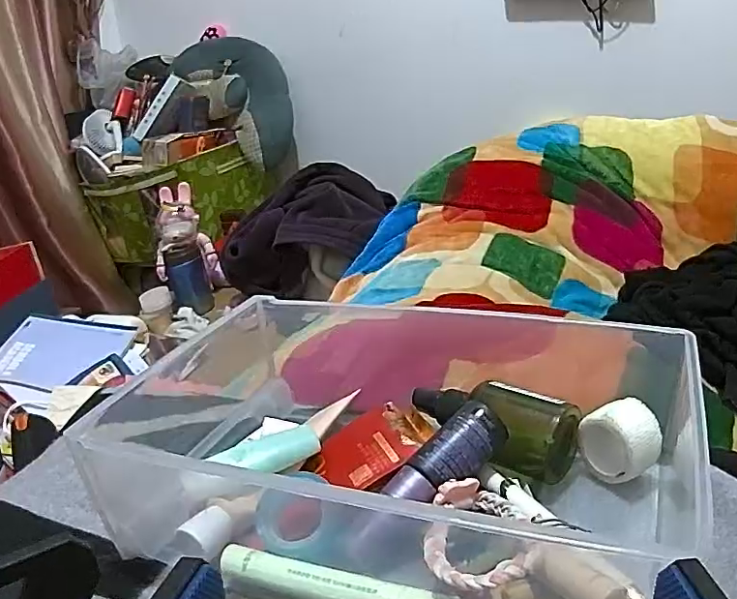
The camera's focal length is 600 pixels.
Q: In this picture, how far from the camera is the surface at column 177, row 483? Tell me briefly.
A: I'd say 21.5cm.
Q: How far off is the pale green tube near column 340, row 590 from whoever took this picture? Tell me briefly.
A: Maybe 20.1cm.
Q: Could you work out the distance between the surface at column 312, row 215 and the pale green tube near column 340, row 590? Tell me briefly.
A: About 90.5cm apart.
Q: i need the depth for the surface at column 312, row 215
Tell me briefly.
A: Roughly 106.4cm.
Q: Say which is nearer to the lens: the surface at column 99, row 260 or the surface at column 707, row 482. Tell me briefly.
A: The surface at column 707, row 482.
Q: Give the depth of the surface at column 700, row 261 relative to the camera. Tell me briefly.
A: 69.6cm or so.
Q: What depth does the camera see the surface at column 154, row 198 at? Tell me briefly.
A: 180.4cm.
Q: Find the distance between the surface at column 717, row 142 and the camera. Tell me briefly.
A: It's roughly 75.7cm from the lens.
